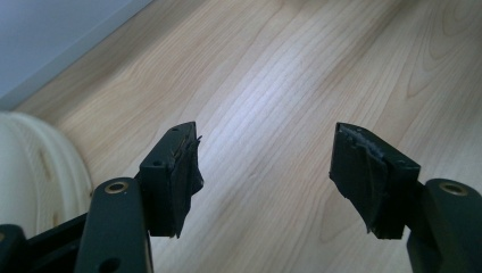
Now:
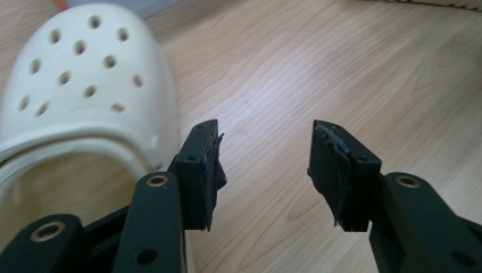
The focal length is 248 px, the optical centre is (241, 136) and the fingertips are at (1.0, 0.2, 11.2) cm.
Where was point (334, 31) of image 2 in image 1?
[289, 43]
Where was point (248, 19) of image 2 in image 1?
[176, 55]
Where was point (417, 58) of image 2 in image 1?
[402, 54]
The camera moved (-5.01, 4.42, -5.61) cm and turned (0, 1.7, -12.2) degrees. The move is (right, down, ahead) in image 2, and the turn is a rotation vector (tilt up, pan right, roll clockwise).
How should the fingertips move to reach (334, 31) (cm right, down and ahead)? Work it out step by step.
Match in image 1: (289, 43)
Lens distortion: small
Corrected for the turn = (289, 43) rotated by (0, -1.7, 12.2) degrees = (300, 55)
Disparity in x = 300 - 334 = -34 px
Pixels from centre = 300 - 241 = 59 px
Depth = (focal length * move right - pixels from centre * move ahead) / disparity = (248 * (-5.01) - 59 * (-5.61)) / (-34) = (-1242.48 - (-330.99)) / (-34) = -911.49 / (-34) = 26.8 cm
Right of the camera: about 10.2 cm
Down from the camera: about -11.5 cm
Offset = (right, down, depth) - fingertips = (10.2, -11.5, 26.8) - (1.0, 0.2, 11.2) = (9.2, -11.7, 15.6) cm
Between the fingers? no
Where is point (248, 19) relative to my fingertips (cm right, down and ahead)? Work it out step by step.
Match in image 1: (176, 55)
Lens distortion: small
Corrected for the turn = (176, 55) rotated by (0, -1.7, 12.2) degrees = (187, 42)
Disparity in x = 187 - 248 = -61 px
Pixels from centre = 187 - 241 = -54 px
Depth = (focal length * move right - pixels from centre * move ahead) / disparity = (248 * (-5.01) - (-54) * (-5.61)) / (-61) = (-1242.48 - 302.94) / (-61) = -1545.42 / (-61) = 25.3 cm
Right of the camera = (x - centre x) * depth / focal length = (248 - 241) * 25.3 / 248 = 0.7 cm
Down from the camera = (y - centre y) * depth / focal length = (19 - 136) * 25.3 / 248 = -11.9 cm
Offset = (right, down, depth) - fingertips = (0.7, -11.9, 25.3) - (1.0, 0.2, 11.2) = (-0.3, -12.1, 14.1) cm
Between the fingers? no
